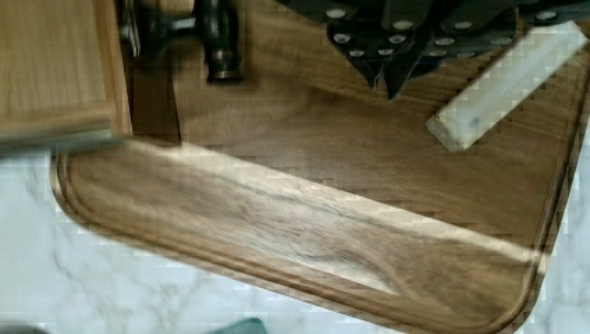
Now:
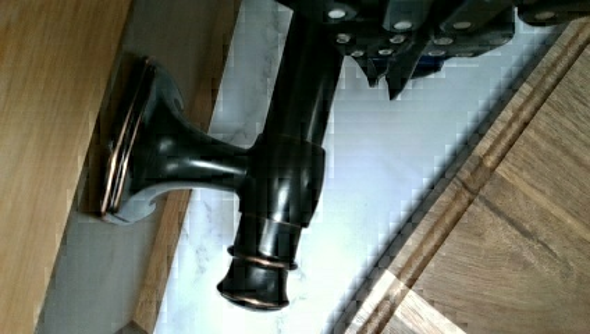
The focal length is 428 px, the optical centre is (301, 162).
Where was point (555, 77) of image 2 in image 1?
out of view
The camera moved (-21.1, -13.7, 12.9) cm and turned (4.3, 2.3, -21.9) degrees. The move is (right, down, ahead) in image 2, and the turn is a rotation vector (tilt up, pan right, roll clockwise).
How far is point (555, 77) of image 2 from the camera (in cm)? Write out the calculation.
In image 1: out of view, so can't triangulate
Depth by eye ~ 22.4 cm
